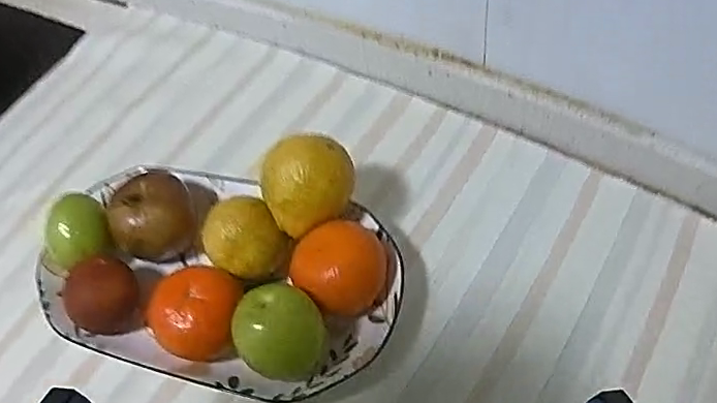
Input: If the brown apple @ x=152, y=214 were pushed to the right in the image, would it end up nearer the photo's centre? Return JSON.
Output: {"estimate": "yes"}
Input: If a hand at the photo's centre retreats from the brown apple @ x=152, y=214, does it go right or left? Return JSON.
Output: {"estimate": "right"}
